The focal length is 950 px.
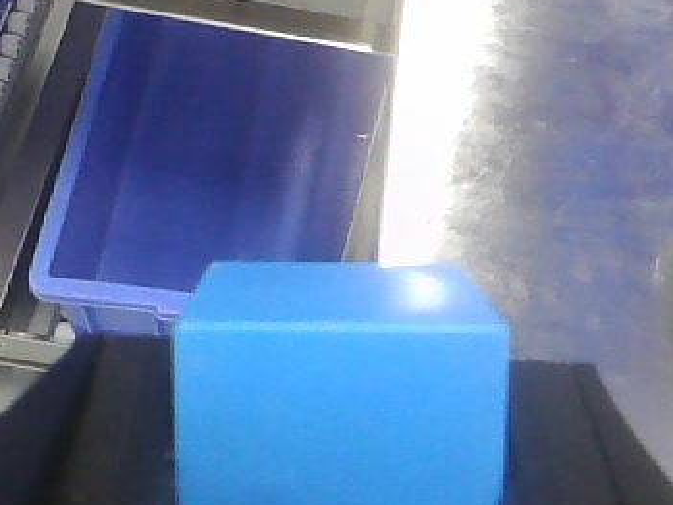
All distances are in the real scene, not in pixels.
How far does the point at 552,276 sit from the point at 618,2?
7.61 inches

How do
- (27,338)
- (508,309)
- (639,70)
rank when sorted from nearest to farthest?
(508,309), (639,70), (27,338)

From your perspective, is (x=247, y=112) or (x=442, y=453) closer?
(x=442, y=453)

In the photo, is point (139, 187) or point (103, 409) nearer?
point (103, 409)

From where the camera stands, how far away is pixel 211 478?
0.315ft

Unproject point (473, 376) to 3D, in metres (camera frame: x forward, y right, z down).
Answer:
(0.095, 0.014, 0.012)

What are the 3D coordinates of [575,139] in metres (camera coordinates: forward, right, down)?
(0.450, 0.113, -0.054)

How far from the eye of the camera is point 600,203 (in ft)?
1.407

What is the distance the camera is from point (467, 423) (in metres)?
0.097

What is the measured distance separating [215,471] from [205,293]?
0.018 m

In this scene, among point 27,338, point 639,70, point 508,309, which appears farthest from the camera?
point 27,338

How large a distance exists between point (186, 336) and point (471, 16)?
0.430 metres

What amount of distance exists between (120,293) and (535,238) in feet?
1.580

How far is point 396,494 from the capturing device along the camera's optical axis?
0.324ft

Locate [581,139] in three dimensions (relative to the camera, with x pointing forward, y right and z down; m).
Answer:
(0.450, 0.116, -0.054)

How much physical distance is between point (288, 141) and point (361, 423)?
103.3cm

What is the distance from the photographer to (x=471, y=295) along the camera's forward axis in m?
0.105

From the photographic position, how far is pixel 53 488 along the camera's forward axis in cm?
8.8

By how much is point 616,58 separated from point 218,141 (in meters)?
0.676

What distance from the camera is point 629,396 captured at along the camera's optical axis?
1.199ft

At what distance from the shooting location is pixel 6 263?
39.55 inches

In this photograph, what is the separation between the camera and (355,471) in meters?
0.097

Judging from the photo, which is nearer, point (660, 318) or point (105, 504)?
point (105, 504)
